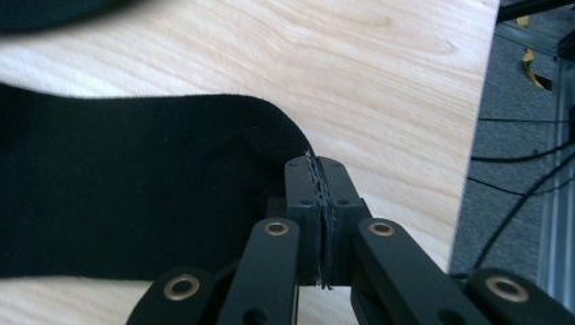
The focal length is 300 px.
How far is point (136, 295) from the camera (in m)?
0.116
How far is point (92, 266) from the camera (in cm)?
11.8
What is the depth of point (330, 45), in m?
0.172
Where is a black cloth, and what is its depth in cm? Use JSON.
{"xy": [140, 178], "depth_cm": 13.2}
